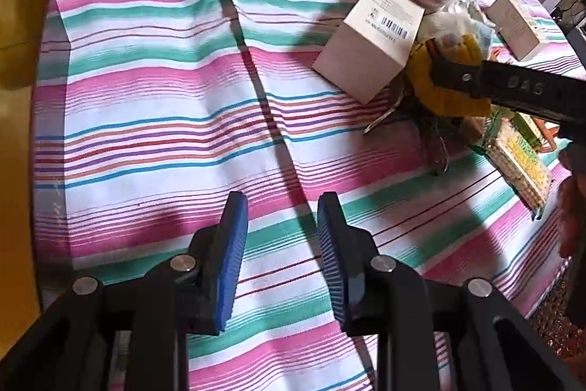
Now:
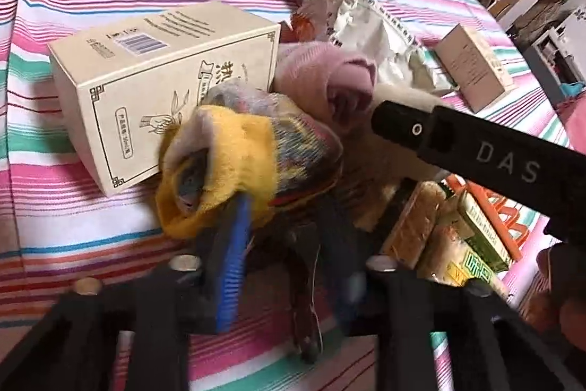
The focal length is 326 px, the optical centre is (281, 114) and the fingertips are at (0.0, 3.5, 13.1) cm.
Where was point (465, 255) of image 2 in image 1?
[518, 138]
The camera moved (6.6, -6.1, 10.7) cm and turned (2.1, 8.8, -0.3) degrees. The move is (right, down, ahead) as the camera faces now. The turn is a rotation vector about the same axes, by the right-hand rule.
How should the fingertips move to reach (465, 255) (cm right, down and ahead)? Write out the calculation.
Match in image 1: (518, 138)
Lens distortion: too large to triangulate
Depth ≈ 18.2 cm
Right of the camera ≈ 12.6 cm
Down from the camera ≈ 9.6 cm
Offset = (right, down, depth) - fingertips = (12.6, 9.6, 18.2) - (0.0, 3.5, 13.1) = (12.6, 6.1, 5.1) cm
If I closed now, would that point be between the fingertips? no
